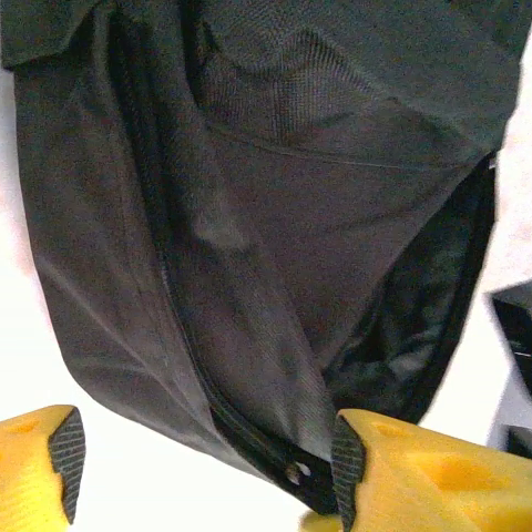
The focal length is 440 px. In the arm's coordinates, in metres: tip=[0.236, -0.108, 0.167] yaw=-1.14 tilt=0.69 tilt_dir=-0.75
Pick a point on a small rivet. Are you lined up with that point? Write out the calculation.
Small rivet: at (297, 471)
Going straight down, the gripper lands at: (16, 285)
Error right in the image ≈ 0.057 m
Error up in the image ≈ -0.049 m
Image right, in the arm's axes = (cos(yaw), sin(yaw)) = (cos(-1.14), sin(-1.14)) = (0.418, -0.909)
Image up, in the arm's axes = (-sin(yaw), cos(yaw)) = (0.909, 0.418)
Move = error right × image right + error up × image up = 0.057 × (0.418, -0.909) + (-0.049) × (0.909, 0.418) = (-0.021, -0.072) m
Goal = tip + move = (0.236, -0.108) + (-0.021, -0.072) = (0.215, -0.180) m
Length of the move = √((-0.021)² + (-0.072)²) = 0.075 m
Lined up (within 0.02 m)? 0.075 ≥ 0.02, so no
